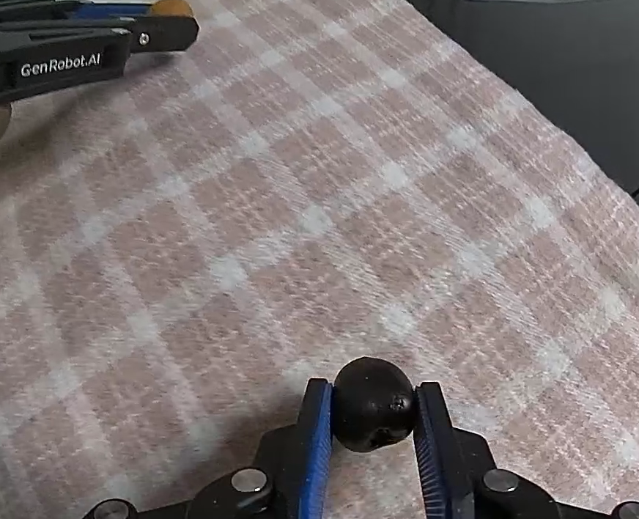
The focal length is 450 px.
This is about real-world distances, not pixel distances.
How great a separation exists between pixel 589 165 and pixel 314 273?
140 millimetres

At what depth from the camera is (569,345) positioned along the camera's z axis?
0.488 ft

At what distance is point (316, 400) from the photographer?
0.345 ft

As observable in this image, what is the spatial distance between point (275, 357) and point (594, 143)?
0.317 m

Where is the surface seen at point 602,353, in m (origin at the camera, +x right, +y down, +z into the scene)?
(0.108, 0.036, 0.146)

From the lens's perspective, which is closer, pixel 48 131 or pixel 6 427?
pixel 6 427

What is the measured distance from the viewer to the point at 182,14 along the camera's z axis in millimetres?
200

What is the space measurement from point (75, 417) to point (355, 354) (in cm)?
10.8

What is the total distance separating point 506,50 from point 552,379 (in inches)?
12.63

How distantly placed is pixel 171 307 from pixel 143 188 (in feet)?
0.189

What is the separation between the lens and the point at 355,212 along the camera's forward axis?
175 mm

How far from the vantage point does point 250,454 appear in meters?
0.140

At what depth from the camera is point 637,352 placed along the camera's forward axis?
5.71 inches

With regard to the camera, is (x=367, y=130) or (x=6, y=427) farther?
(x=367, y=130)

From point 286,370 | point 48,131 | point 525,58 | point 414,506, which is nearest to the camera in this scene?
point 414,506

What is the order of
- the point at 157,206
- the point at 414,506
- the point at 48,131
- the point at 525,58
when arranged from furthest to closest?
the point at 525,58
the point at 48,131
the point at 157,206
the point at 414,506

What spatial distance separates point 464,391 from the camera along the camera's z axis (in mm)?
145

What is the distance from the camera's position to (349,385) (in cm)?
11.4

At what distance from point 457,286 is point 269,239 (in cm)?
7.3

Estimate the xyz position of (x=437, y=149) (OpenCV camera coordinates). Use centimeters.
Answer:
(5.0, -4.8, 18.7)

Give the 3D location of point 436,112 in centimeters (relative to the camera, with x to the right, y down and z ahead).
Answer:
(5.3, -6.8, 19.6)

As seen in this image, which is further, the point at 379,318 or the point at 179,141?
the point at 179,141

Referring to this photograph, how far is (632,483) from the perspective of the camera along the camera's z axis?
124 mm
